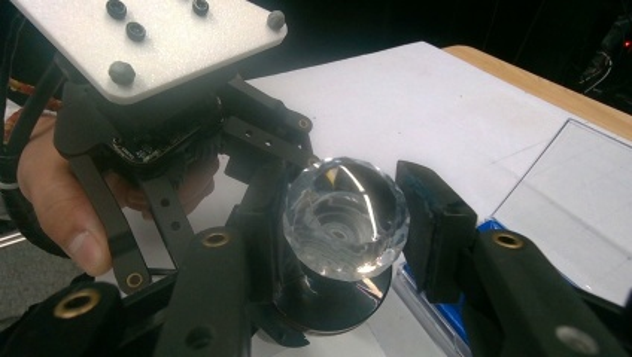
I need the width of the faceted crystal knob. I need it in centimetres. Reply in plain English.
I'd estimate 3.3 cm.
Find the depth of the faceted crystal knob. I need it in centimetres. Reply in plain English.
About 8.9 cm from the camera.
